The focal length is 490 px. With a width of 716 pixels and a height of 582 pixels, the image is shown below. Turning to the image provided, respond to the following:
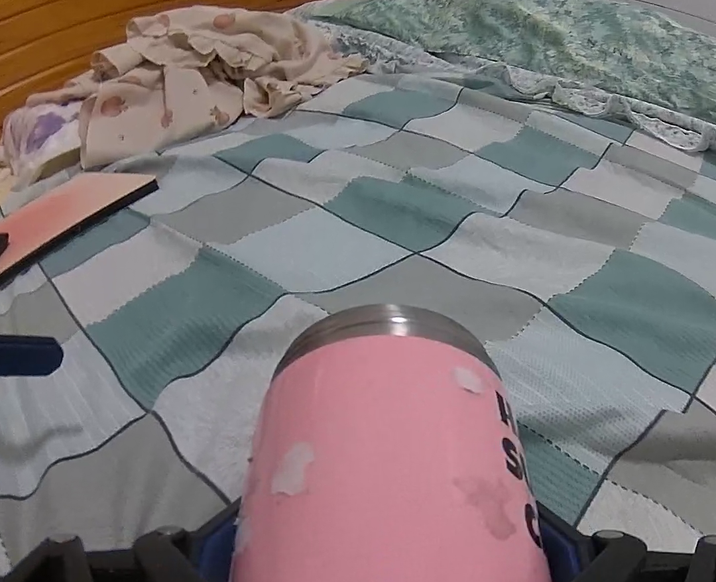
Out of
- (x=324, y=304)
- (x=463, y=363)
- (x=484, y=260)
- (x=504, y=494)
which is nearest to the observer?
(x=504, y=494)

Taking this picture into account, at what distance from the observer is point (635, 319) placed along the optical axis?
0.253 meters

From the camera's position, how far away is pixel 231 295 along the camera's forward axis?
0.278 metres

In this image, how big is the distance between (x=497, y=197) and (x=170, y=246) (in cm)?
25.5

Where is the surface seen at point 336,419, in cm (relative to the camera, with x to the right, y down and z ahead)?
(-0.5, 2.7, 10.3)

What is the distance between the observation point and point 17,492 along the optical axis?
0.169 meters

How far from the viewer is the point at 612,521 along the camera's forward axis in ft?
0.508

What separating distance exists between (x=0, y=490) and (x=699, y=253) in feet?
1.505

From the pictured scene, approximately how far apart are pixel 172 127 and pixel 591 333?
1.845ft

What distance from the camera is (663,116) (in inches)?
22.42

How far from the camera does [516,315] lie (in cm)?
25.9

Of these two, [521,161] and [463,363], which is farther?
[521,161]

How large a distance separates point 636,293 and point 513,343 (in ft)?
0.341

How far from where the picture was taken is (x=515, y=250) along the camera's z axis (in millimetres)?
317

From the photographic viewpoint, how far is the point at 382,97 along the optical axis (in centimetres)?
60.8

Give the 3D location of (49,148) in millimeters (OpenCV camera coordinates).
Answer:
(-410, -211, 552)

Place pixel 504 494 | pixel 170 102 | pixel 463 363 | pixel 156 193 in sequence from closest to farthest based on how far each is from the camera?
pixel 504 494 → pixel 463 363 → pixel 156 193 → pixel 170 102

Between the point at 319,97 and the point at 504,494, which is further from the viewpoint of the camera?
the point at 319,97

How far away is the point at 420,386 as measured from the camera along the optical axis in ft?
0.356

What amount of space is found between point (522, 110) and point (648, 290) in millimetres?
340

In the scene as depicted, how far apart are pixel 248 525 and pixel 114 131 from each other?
2.060 ft

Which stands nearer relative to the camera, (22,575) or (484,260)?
(22,575)

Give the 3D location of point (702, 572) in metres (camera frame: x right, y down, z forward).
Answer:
(0.061, 0.046, 0.060)
